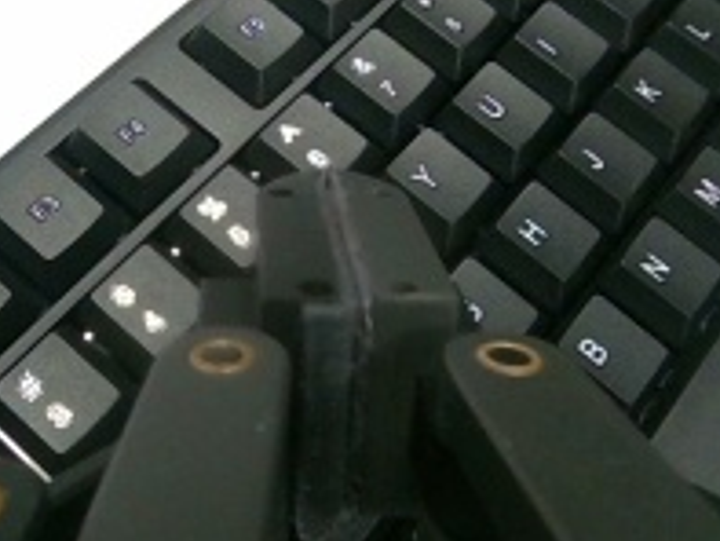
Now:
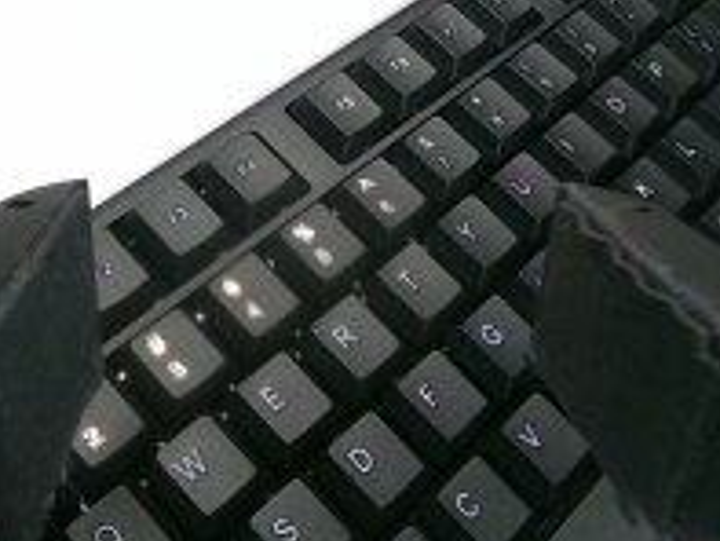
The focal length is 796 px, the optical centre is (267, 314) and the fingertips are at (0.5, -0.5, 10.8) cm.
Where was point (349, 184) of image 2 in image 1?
[266, 134]
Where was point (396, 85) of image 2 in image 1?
out of view
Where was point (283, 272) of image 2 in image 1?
[191, 262]
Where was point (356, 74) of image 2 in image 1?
out of view
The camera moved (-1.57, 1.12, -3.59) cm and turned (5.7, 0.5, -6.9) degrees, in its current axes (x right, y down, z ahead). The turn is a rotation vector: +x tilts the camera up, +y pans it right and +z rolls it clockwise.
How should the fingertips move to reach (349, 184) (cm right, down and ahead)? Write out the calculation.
Match in image 1: (266, 134)
Lens distortion: small
Without the rotation = (266, 134) rotated by (-5.7, -0.5, 6.9) degrees = (276, 216)
Shift in x = 276 - 349 = -73 px
Pixels from centre = 276 - 267 = 9 px
Depth = (focal length × move right - pixels from centre × move ahead) / shift = (796 × (-1.57) - 9 × (-3.59)) / (-73) = (-1249.72 - (-32.31)) / (-73) = -1217.41 / (-73) = 16.7 cm
Right of the camera = (x - centre x) × depth / focal length = (349 - 267) × 16.7 / 796 = 1.7 cm
Down from the camera = (y - centre y) × depth / focal length = (184 - 314) × 16.7 / 796 = -2.7 cm
Offset = (right, down, depth) - fingertips = (1.7, -2.7, 16.7) - (0.5, -0.5, 10.8) = (1.2, -2.2, 5.9) cm
If I closed now, would that point be between the fingertips? no
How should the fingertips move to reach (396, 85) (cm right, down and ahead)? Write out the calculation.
Match in image 1: out of view, so can't triangulate
Estimated depth ≈ 17.9 cm
Right of the camera = (x - centre x) × depth / focal length = (396 - 267) × 17.9 / 796 = 2.9 cm
Down from the camera = (y - centre y) × depth / focal length = (85 - 314) × 17.9 / 796 = -5.1 cm
Offset = (right, down, depth) - fingertips = (2.9, -5.1, 17.9) - (0.5, -0.5, 10.8) = (2.4, -4.6, 7.1) cm
If I closed now, would that point be between the fingertips? no
